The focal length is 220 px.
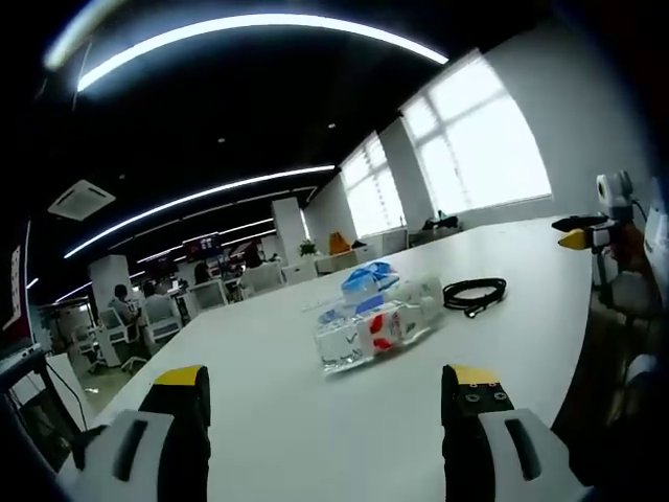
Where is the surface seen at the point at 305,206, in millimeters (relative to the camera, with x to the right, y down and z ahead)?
(-666, -1459, 5552)

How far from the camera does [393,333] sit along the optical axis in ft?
0.860

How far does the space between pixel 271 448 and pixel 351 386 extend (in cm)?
11.4

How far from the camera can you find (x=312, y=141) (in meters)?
3.516

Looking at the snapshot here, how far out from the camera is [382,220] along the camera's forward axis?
4027 millimetres

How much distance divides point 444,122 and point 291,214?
3925 millimetres

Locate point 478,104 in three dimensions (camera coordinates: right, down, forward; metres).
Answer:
(1.638, -1.776, 1.554)

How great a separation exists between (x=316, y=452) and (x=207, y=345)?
425 millimetres

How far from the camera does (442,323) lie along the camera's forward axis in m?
0.300

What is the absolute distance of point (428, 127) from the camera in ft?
7.805

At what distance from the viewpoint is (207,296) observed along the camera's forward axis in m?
2.333

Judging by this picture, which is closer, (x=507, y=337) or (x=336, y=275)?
(x=507, y=337)

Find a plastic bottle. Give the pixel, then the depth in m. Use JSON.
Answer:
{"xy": [375, 329], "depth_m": 0.261}

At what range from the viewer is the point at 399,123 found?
277.2 cm

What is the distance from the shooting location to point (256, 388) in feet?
0.812

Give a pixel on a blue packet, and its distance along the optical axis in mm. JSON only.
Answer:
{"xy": [367, 279], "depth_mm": 530}

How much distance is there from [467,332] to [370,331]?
0.138m

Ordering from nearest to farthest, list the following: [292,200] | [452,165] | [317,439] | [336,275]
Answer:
[317,439]
[336,275]
[452,165]
[292,200]

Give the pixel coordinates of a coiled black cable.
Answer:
[476, 294]

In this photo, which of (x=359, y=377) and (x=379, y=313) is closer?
(x=359, y=377)
